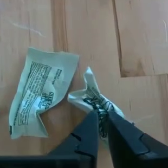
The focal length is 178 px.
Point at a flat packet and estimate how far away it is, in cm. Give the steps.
Location: (39, 91)
Endpoints: (29, 135), (54, 52)
Size in pixels = √((54 − 29)² + (135 − 52)²) = 87 px
Physical size ≈ 5.5 cm
Depth = focal length × physical size ÷ size in pixels = 178 × 5.5 ÷ 87 = 11.3 cm
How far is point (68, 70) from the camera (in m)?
0.116
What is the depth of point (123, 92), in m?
0.118
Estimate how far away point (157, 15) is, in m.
0.127
